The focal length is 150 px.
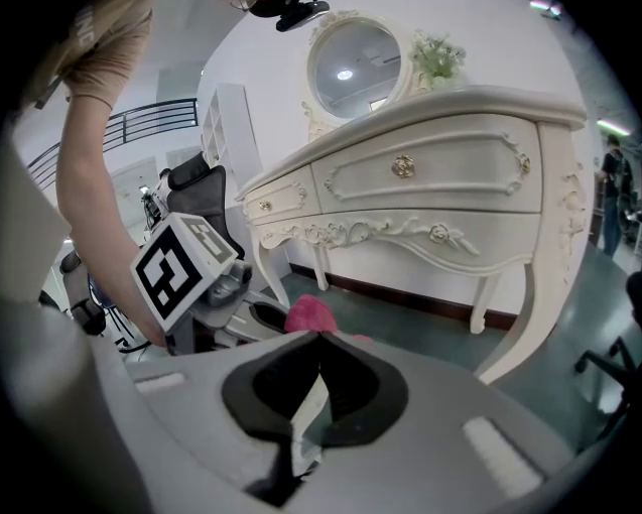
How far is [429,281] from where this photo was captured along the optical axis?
0.64 meters

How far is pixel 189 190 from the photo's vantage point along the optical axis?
0.78m

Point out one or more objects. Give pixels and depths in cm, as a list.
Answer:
- cloth [313,313]: 16.4 cm
- white ornate dressing table [432,169]: 15.8 cm

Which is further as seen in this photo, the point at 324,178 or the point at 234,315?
the point at 324,178

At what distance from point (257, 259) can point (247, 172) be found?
863 millimetres

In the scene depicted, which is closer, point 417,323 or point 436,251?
point 436,251

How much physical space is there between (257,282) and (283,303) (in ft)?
1.93

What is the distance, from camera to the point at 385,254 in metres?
0.76

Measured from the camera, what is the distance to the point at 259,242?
0.67 metres

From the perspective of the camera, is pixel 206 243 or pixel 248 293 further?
pixel 248 293

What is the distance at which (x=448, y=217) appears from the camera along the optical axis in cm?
17.0

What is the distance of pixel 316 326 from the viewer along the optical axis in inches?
6.15

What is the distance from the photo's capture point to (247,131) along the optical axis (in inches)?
40.00

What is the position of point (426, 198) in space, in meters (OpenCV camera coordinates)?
(0.151, -0.084, 0.183)

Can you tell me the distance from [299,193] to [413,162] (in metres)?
0.27

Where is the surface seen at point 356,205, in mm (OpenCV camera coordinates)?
(69, -101, 283)

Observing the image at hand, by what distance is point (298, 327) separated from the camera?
0.491 ft

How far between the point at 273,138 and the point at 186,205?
0.76 m
